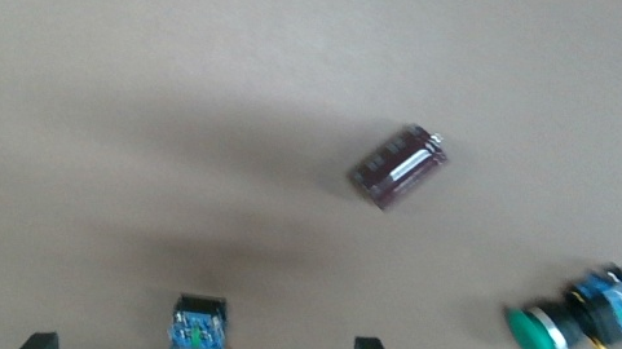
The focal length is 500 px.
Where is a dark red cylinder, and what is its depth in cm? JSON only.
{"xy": [398, 164], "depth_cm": 29.9}
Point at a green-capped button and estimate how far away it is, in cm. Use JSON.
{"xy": [582, 316], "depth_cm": 30.8}
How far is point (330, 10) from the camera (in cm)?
31.2
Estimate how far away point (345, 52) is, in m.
0.32
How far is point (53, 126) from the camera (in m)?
0.34
